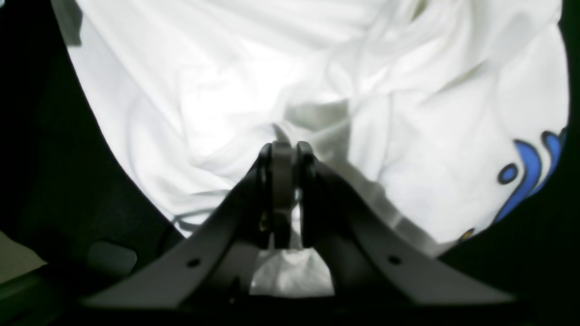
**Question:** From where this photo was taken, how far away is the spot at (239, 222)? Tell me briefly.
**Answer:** Estimated at 7.1 centimeters.

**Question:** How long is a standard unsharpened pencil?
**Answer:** about 19 cm

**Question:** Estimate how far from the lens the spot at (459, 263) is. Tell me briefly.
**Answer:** That's 20.3 centimeters.

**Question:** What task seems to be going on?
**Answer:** The gripper seems to be picking up or folding a white cloth garment.

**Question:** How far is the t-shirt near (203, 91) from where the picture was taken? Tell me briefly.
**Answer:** 15.4 centimeters or so.

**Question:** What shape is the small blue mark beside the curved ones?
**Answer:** a round dot

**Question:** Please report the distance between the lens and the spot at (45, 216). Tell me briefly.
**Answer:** Somewhere near 17.8 centimeters.

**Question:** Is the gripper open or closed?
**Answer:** closed, or nearly so

